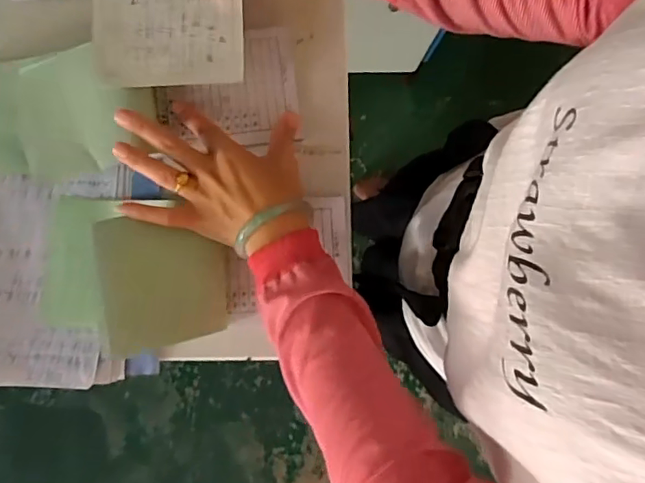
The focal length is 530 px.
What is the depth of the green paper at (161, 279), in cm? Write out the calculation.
Edges: (123, 216), (123, 358)
Real span ≈ 11.0 cm
Apparent span = 358 − 216 = 142 px
Distance from the camera = focal length × real span ÷ apparent span = 530 × 11.0 ÷ 142 = 41.1 cm
